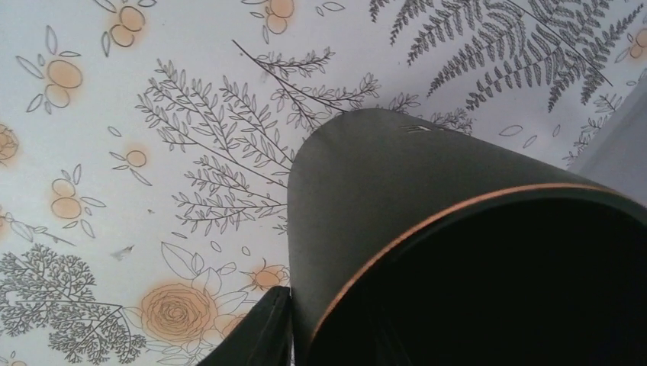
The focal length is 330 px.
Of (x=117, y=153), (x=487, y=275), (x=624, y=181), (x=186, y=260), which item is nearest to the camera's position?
(x=487, y=275)

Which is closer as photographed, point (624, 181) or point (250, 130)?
point (250, 130)

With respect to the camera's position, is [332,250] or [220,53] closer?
[332,250]

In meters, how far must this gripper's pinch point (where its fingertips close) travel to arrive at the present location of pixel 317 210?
0.027

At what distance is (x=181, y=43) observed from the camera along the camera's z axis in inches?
5.40

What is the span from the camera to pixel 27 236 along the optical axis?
15.6 centimetres

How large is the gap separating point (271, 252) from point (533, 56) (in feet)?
0.539

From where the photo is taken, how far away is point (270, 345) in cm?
6.9

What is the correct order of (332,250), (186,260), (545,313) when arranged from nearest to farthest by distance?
1. (332,250)
2. (545,313)
3. (186,260)

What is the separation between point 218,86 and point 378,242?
0.114 meters

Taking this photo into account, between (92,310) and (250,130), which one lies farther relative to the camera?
(92,310)

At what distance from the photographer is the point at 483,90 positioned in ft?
0.526

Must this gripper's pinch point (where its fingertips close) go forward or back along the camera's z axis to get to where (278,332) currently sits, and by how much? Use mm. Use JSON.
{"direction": "back", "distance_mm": 21}

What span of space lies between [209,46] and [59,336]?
17.4cm

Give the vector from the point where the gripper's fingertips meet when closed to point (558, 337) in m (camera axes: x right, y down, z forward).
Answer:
(0.069, 0.012, 0.004)

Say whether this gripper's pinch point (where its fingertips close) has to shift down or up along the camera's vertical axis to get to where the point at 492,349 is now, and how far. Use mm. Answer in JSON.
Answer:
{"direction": "down", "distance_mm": 21}

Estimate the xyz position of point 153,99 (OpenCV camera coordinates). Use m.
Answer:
(-0.075, -0.038, 0.143)

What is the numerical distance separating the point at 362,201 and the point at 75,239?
0.156m

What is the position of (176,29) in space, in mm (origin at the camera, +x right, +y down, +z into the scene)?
(-62, -65, 135)

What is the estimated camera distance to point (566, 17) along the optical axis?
15.4 centimetres

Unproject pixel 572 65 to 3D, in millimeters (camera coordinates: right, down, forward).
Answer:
(124, -60, 162)

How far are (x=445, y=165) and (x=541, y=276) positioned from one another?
68mm

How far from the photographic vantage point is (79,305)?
17.2cm

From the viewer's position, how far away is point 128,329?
180 millimetres

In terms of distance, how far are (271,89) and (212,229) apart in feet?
0.249

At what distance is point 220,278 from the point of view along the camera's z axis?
177mm

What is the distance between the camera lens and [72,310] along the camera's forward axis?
172 mm
